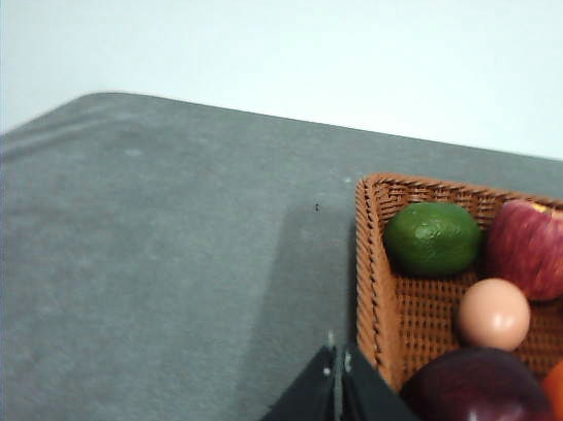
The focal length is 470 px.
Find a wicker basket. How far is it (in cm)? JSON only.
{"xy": [383, 310], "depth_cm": 24.6}
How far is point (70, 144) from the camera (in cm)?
51.2
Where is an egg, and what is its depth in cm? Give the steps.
Location: (494, 314)
Edges: (459, 307), (530, 319)
Size in pixels = sqrt((530 - 459)**2 + (319 - 307)**2) = 72 px
Physical size ~ 4.3 cm
Distance from the camera = focal length * physical size / size in pixels = 470 * 4.3 / 72 = 28.1 cm
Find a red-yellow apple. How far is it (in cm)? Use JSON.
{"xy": [536, 248], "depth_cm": 33.0}
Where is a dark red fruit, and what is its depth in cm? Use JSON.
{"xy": [481, 413], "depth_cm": 19.3}
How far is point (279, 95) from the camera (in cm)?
69.8
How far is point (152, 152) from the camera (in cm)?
52.9
